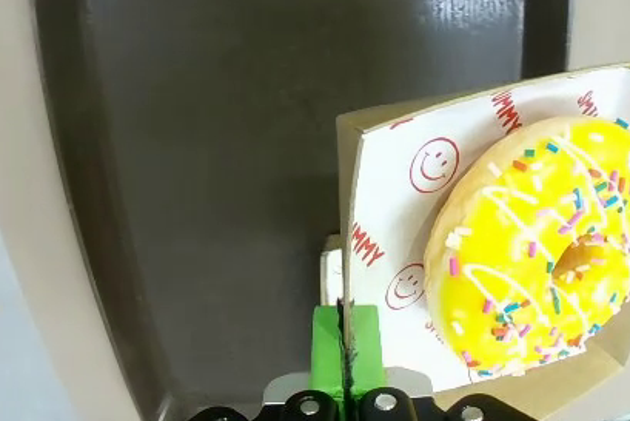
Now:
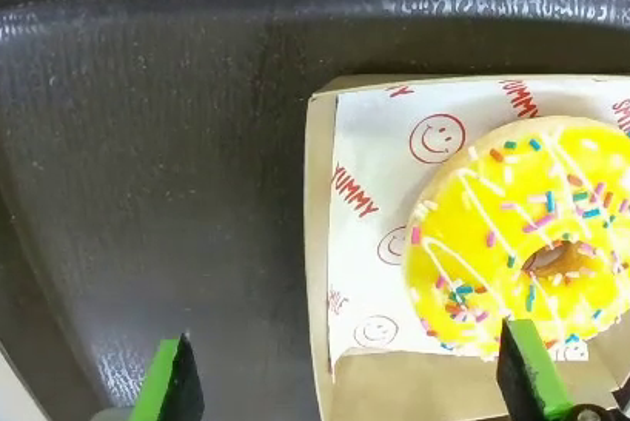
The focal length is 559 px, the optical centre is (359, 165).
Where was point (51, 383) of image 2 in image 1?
[83, 203]
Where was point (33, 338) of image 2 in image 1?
[76, 154]
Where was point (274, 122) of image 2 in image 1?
out of view
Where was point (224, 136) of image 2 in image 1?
out of view
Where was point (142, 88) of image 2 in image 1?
out of view
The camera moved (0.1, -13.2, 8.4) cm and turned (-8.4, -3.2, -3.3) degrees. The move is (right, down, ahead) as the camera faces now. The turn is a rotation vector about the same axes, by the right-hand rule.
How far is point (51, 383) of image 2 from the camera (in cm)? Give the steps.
Same point in image 1: (83, 203)
Lens distortion: too large to triangulate
Depth by eye: about 21.9 cm
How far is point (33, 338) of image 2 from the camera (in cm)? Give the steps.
Same point in image 1: (76, 154)
Lens distortion: too large to triangulate
Depth by eye: about 20.6 cm
